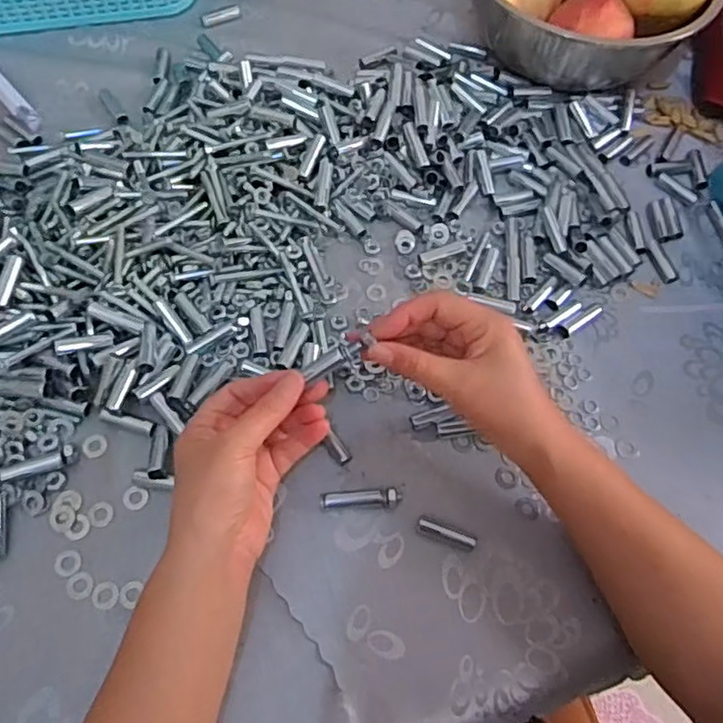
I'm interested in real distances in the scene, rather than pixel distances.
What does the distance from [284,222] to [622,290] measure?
0.926ft

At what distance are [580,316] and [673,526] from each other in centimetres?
18.7

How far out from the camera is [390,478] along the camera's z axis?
44.4 cm

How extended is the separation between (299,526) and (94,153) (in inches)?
14.14

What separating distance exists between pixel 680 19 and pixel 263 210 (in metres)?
0.413

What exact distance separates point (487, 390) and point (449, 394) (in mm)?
22

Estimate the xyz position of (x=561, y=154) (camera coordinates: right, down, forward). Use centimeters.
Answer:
(17.9, -18.5, 57.0)

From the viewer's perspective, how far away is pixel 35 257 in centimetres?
46.8

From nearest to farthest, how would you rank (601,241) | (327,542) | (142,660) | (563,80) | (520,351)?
(142,660), (520,351), (327,542), (601,241), (563,80)

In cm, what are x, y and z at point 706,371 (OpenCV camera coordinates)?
(26.8, 0.8, 49.6)

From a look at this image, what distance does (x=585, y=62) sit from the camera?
58.3cm

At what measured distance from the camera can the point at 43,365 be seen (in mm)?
452

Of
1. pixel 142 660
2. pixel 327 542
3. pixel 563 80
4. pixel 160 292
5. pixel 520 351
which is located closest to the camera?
pixel 142 660

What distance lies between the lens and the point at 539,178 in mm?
565

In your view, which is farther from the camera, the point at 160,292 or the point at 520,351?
the point at 160,292

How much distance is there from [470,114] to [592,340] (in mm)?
234

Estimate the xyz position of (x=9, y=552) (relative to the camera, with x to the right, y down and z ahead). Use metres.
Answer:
(-0.227, 0.123, 0.411)

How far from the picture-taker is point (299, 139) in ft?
1.766

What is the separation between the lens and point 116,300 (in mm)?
470

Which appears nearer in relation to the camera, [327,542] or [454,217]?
[327,542]

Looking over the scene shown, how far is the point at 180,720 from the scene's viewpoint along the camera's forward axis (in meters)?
0.328

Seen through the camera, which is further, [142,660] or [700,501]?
[700,501]

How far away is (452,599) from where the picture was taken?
411 mm
